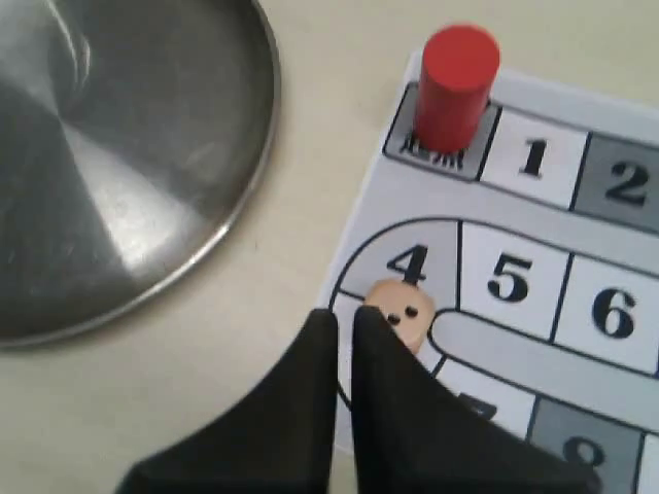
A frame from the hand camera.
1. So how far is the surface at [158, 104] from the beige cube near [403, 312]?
about 18.8 cm
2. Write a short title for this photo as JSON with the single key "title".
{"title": "Game Pieces on a Numbered Board"}
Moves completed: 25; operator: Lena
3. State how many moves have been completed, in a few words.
25 moves
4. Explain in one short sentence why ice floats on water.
Ice floats because it is less dense than liquid water.
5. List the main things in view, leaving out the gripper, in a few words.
Round metal dish, numbered board, red cylinder, beige dotted piece
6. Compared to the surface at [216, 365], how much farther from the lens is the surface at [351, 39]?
about 5.7 cm
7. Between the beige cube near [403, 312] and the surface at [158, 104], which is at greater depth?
the surface at [158, 104]
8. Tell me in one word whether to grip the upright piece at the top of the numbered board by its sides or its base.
Sides
